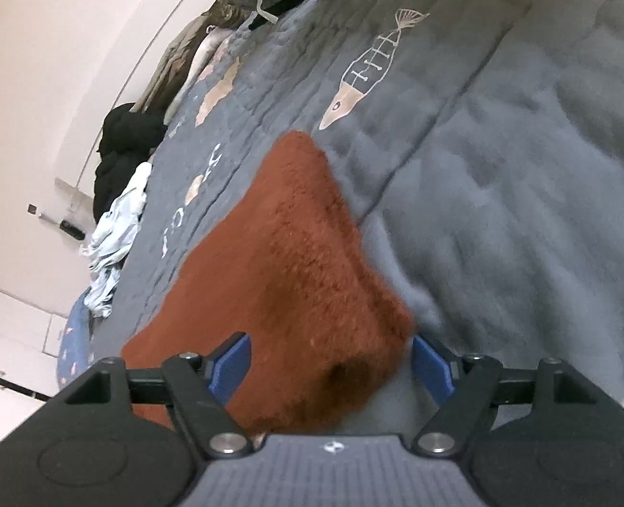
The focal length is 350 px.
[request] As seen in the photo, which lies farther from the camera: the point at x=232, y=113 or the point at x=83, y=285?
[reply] The point at x=83, y=285.
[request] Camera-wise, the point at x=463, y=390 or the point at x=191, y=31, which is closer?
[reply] The point at x=463, y=390.
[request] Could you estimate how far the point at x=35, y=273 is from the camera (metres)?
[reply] 1.94 m.
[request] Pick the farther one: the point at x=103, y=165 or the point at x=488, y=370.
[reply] The point at x=103, y=165.
